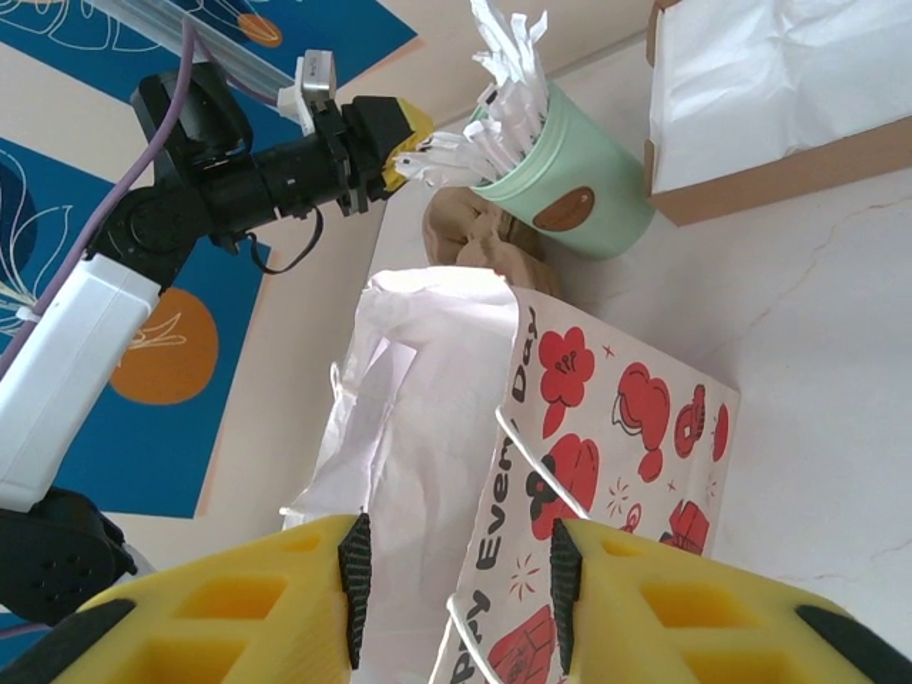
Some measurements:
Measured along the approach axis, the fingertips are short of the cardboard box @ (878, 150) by 309 mm.
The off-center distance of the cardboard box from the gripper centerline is 270 mm right.
